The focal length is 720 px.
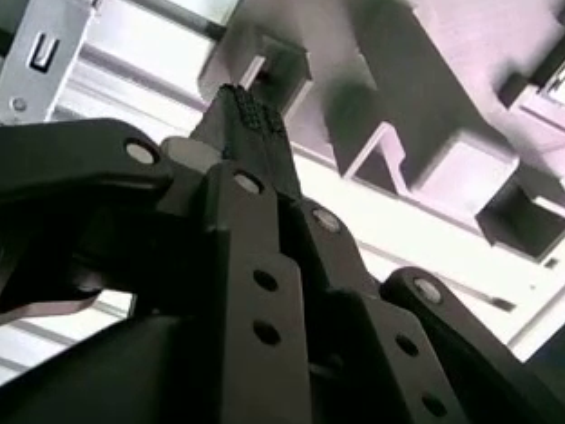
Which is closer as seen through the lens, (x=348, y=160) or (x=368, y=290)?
(x=368, y=290)

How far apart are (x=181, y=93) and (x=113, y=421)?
0.322 meters

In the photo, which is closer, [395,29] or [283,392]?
[283,392]

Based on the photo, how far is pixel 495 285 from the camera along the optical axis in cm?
47.5

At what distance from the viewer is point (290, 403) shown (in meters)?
0.078

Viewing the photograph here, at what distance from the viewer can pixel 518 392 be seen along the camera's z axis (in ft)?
0.355

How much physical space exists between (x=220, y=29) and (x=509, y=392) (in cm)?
29.0

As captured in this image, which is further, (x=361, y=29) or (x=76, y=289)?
(x=361, y=29)

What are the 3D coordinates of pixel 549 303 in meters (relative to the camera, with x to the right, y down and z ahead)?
(0.169, 0.058, 0.487)

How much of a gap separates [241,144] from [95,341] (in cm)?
7.1

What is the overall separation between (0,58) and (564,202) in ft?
1.000

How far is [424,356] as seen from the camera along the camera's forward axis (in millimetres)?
99

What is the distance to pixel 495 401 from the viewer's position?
10.8 cm

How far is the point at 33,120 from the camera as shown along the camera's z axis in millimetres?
195

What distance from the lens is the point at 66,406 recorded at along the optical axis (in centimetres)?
7.1

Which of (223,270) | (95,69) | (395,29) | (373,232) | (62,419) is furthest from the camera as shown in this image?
(373,232)

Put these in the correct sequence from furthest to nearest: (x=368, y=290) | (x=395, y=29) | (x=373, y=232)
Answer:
(x=373, y=232)
(x=395, y=29)
(x=368, y=290)

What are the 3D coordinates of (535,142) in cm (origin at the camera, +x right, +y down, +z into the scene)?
(13.6, -3.8, 40.8)

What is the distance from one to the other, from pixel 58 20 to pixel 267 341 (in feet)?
0.412

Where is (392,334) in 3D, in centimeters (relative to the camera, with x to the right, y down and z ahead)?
(1.4, 1.6, 9.9)

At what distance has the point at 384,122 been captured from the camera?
1.141 ft

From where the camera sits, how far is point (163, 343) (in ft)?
0.284

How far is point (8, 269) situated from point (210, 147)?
0.178ft
